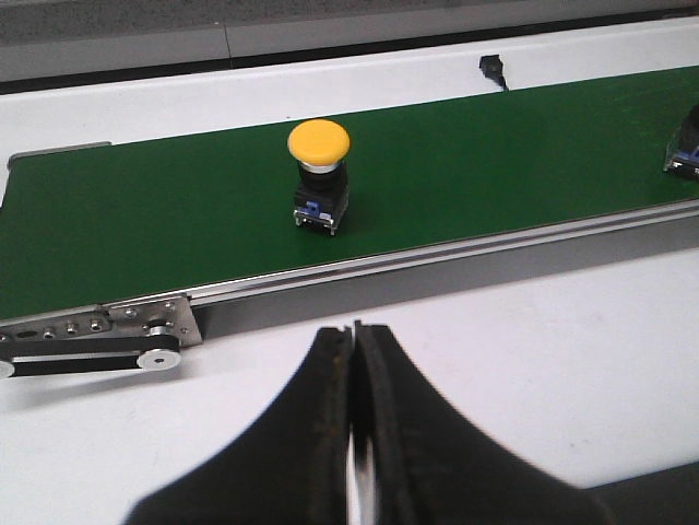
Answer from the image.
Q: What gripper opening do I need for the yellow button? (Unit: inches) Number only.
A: 1.5
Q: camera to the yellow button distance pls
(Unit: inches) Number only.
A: 12.8
